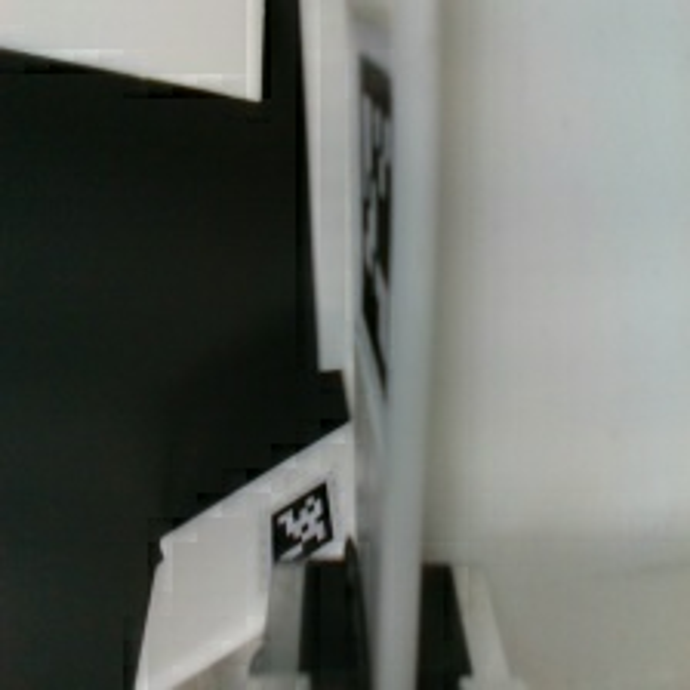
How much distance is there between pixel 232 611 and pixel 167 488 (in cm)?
4.6

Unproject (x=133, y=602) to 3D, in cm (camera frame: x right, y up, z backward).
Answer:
(-8.2, -5.6, -18.5)

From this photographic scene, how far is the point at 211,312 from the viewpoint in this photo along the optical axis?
0.168m

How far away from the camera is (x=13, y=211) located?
0.152 metres

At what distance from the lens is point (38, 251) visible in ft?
0.510

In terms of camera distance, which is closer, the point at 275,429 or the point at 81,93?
the point at 81,93

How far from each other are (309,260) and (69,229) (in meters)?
0.077

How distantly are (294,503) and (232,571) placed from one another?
24mm

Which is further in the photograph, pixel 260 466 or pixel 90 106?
pixel 260 466

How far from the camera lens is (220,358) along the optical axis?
6.76 inches

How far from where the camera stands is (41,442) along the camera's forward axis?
167mm

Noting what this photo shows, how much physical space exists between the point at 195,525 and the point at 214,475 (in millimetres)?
12

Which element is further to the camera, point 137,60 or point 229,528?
point 229,528

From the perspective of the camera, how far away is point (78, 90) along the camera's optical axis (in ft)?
0.486

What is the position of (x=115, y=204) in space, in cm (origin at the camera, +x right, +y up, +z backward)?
(-7.5, 2.4, -15.6)

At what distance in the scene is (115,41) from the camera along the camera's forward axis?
132mm

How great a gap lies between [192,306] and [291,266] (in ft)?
0.113

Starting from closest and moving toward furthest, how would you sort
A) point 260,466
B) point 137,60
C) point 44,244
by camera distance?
point 137,60 → point 44,244 → point 260,466

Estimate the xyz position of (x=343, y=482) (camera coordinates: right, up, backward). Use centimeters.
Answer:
(-0.2, -2.7, -16.6)

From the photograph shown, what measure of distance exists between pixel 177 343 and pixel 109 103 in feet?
0.156

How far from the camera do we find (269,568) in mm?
153

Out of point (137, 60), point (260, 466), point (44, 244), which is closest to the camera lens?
point (137, 60)

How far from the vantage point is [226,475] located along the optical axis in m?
0.181
